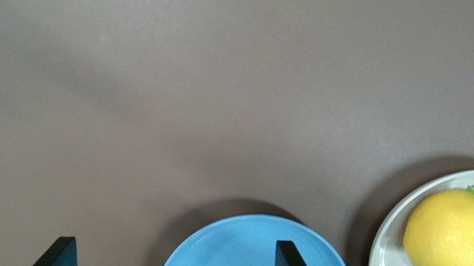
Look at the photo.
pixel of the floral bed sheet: Floral bed sheet not found
